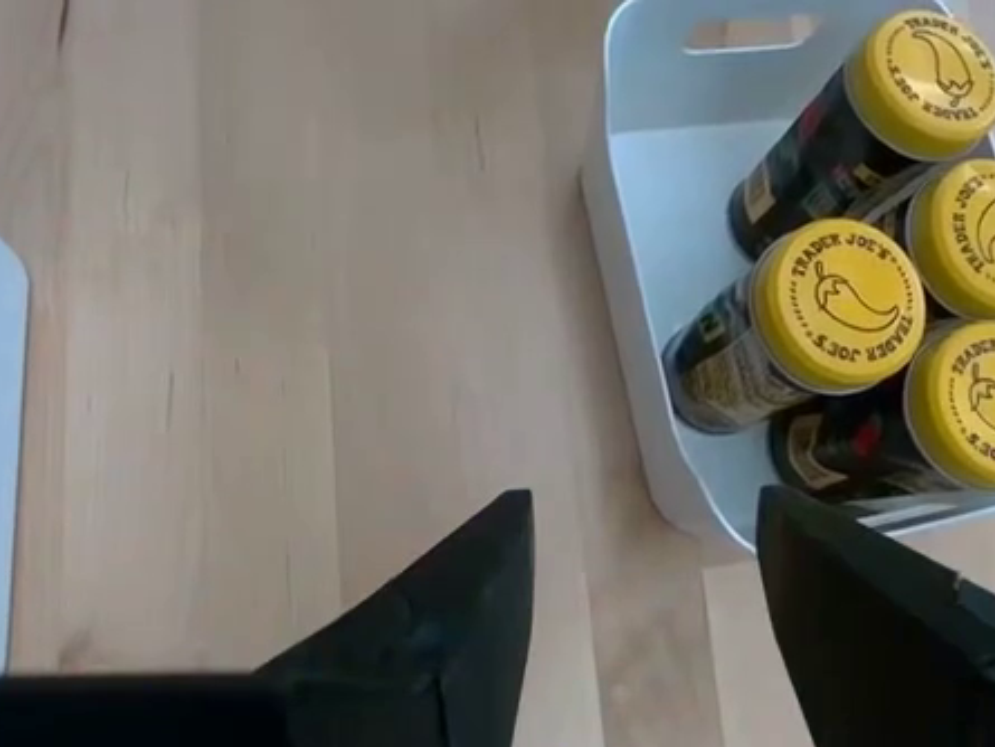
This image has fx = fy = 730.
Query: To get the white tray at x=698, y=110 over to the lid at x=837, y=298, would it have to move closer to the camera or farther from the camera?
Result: closer
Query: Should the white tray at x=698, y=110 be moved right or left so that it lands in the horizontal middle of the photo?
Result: left
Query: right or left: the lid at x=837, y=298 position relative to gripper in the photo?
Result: right
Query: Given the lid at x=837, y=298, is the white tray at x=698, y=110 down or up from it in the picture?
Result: up
